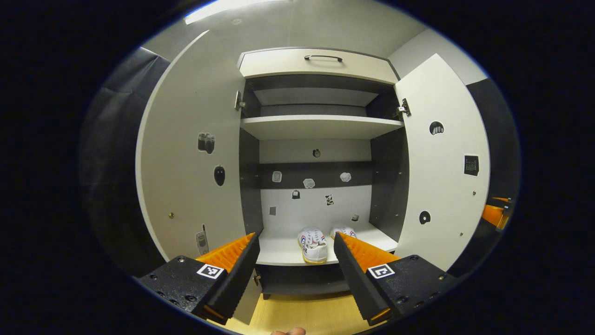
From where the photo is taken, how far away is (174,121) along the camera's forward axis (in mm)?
128

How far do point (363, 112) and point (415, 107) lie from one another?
0.346m

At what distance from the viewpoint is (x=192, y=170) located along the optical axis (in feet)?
0.572

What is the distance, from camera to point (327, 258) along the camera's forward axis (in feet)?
1.172

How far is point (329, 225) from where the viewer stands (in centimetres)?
62.1

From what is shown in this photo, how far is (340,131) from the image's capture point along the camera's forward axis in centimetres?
48.5

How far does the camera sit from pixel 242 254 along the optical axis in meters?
0.098

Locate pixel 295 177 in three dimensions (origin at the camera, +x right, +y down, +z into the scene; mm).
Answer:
(-4, 40, 604)

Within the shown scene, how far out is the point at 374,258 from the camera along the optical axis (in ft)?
0.278

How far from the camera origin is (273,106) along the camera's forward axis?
57.9 centimetres

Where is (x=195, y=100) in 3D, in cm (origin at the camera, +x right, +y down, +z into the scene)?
(-15.1, -11.7, 16.0)

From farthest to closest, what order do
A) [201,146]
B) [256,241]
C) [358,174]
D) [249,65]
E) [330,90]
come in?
[358,174], [330,90], [249,65], [201,146], [256,241]

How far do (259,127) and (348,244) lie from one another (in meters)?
0.401

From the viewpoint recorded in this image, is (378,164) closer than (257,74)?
No

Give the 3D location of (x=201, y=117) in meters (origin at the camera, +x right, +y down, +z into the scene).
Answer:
(-0.150, -0.093, 0.187)

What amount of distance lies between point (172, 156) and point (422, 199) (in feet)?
1.708

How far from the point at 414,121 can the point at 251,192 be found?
0.562 meters

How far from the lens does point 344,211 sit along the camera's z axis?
62.3 centimetres

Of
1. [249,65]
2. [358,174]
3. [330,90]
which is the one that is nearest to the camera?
[249,65]

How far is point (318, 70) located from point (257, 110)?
291mm

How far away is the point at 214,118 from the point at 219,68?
124 mm

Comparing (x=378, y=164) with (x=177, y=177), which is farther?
(x=378, y=164)
